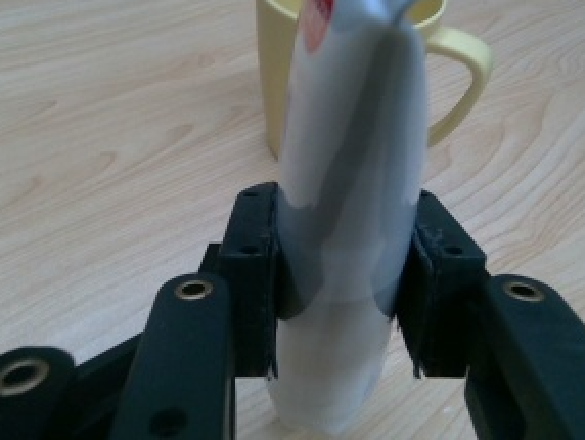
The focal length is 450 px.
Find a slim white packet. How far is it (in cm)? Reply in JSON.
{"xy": [352, 152], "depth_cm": 6.6}
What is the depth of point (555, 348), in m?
0.056
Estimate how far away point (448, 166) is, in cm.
27.3
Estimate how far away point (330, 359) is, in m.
0.088
